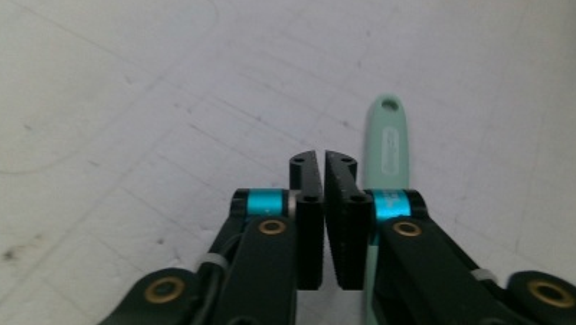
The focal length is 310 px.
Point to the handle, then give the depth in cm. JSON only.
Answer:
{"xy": [388, 143], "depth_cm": 14.0}

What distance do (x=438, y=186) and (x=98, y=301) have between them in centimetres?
13.6

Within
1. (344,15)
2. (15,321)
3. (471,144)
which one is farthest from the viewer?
(344,15)

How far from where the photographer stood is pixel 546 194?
0.132 meters

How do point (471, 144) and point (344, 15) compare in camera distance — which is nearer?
point (471, 144)

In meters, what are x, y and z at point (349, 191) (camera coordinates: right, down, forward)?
(0.015, 0.007, 0.077)

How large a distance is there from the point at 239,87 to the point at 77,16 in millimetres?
111

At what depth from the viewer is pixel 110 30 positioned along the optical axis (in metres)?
0.174

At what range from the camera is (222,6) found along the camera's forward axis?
189mm

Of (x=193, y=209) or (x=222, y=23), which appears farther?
(x=222, y=23)

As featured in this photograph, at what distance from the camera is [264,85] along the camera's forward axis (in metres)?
0.157

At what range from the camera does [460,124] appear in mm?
150

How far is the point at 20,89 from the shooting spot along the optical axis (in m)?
0.150

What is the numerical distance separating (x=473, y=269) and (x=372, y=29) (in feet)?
0.526

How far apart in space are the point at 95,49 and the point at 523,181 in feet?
0.718

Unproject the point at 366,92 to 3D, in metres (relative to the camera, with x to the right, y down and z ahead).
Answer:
(0.040, -0.035, 0.158)

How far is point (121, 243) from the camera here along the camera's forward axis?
115 mm

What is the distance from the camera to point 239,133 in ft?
0.466
